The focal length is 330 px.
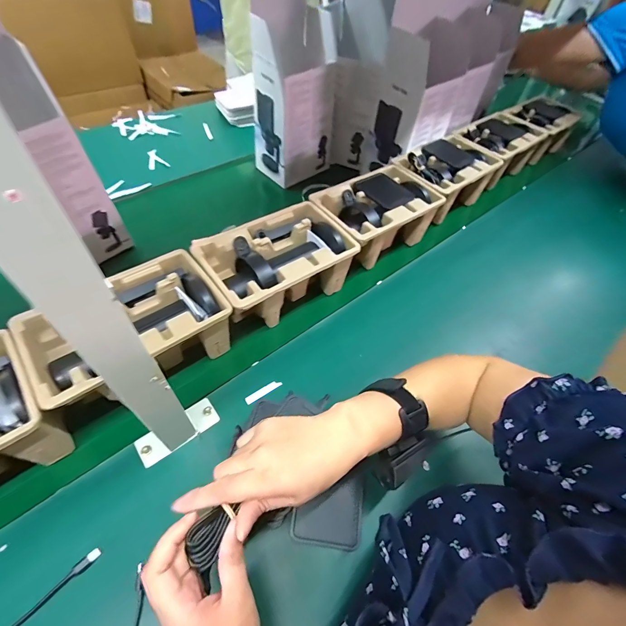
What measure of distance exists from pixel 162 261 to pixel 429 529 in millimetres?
454

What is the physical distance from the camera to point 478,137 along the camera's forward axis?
2.583 feet

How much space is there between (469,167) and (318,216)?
1.256 ft

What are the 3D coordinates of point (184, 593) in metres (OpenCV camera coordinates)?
(-0.090, 0.196, 0.233)

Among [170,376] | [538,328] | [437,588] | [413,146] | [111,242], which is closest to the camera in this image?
[437,588]

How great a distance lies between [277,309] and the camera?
52.5cm

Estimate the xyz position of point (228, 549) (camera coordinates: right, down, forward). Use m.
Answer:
(-0.065, 0.181, 0.256)

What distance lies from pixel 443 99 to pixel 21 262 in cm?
82.1

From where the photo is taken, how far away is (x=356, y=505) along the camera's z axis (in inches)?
15.41

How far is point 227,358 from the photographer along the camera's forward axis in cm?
51.8

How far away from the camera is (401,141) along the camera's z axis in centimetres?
72.4

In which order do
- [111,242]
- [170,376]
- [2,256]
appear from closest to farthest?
[2,256], [170,376], [111,242]

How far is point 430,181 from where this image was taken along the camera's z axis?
670 millimetres

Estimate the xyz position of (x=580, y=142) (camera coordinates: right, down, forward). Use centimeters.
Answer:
(120.6, -77.0, 150.5)

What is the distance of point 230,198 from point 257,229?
1.322 feet

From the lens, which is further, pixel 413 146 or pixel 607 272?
pixel 607 272

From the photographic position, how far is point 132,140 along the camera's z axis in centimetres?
85.3

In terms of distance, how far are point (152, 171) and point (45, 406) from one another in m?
0.625

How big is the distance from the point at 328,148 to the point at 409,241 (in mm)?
322

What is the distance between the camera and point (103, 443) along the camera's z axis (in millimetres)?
523

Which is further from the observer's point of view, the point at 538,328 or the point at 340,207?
the point at 538,328

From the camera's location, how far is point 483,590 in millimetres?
197

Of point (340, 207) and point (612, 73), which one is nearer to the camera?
point (340, 207)
